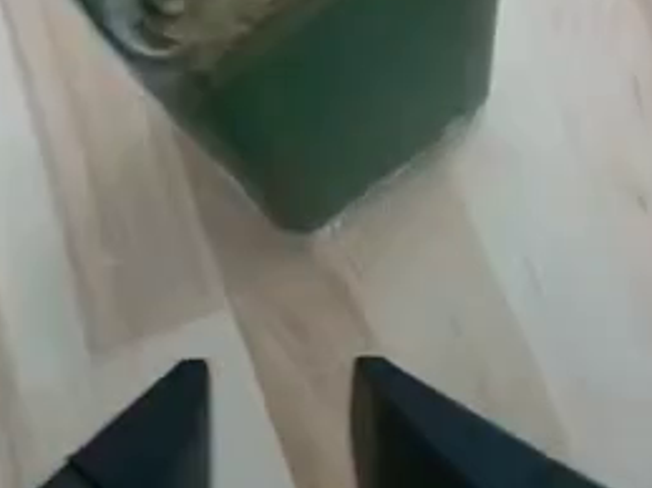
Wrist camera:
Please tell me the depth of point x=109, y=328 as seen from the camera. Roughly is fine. 6 in.
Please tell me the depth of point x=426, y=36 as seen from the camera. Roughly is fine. 4 in.
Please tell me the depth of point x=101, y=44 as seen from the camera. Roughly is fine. 6 in.
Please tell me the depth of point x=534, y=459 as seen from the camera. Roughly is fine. 3 in.
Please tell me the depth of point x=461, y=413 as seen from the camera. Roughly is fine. 4 in.
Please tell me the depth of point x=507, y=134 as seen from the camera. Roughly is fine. 6 in.
